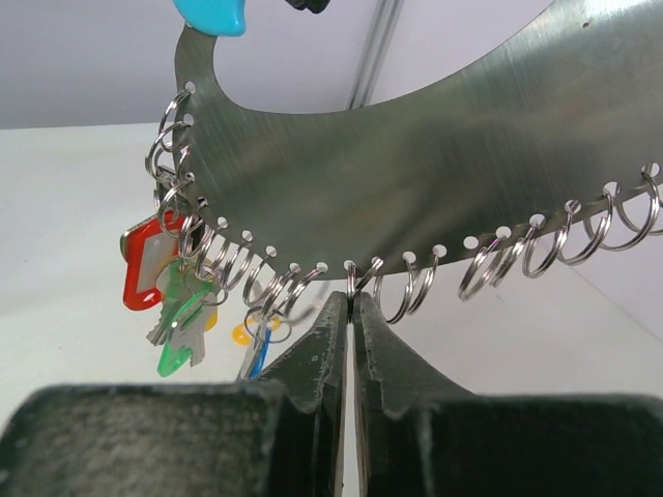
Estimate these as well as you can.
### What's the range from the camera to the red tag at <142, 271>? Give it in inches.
7 inches, roughly.

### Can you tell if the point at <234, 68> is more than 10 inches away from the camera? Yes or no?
Yes.

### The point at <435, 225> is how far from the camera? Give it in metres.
Depth: 0.13 metres.

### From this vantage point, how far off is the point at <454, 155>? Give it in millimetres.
121 millimetres or so.

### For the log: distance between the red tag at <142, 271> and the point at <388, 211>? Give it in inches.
About 4 inches, straight-line.

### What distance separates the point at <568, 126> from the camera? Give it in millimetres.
Roughly 109 millimetres.

